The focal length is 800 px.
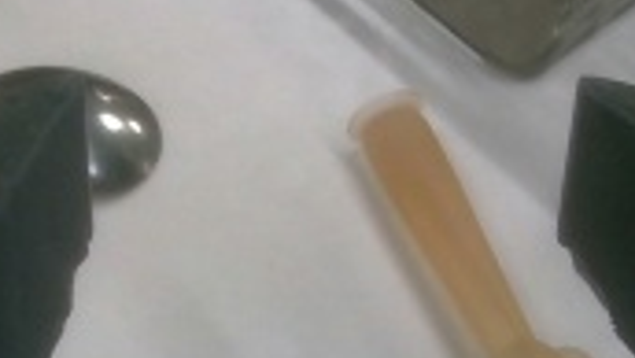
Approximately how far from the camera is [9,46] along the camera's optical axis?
224 millimetres

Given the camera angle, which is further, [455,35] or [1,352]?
[455,35]

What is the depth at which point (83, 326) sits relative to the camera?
183 millimetres

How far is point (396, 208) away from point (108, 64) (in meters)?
0.091

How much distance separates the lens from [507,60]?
0.751ft

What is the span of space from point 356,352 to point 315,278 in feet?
0.064

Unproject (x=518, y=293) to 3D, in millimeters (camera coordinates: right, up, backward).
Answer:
(47, -26, -198)

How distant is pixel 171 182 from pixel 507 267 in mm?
85

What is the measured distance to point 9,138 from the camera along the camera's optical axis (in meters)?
0.081

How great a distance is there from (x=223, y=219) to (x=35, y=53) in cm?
7.8

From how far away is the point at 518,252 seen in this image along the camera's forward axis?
204 millimetres

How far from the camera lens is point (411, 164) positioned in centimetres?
20.0

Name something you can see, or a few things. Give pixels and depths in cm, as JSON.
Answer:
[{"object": "amber plastic stick", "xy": [441, 241], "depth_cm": 19.1}]

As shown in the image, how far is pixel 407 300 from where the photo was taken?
19.4 centimetres

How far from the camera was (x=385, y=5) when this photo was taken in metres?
0.245

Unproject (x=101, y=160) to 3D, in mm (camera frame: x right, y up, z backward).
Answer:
(-55, 5, -202)

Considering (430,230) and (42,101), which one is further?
(430,230)

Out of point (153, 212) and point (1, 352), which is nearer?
point (1, 352)
